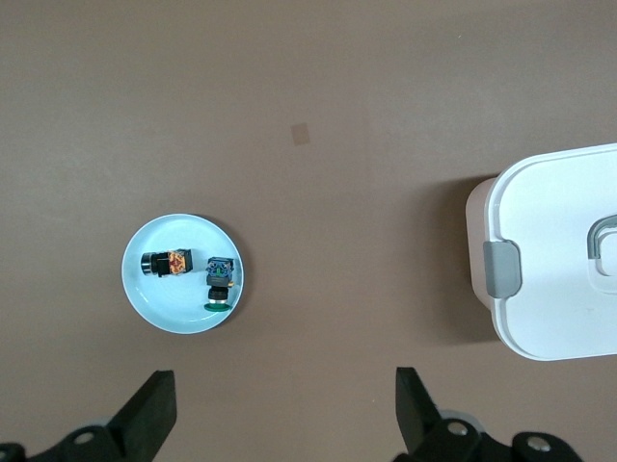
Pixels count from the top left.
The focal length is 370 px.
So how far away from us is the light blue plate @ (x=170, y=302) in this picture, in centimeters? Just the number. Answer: 58.6
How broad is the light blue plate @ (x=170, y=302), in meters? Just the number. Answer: 0.185
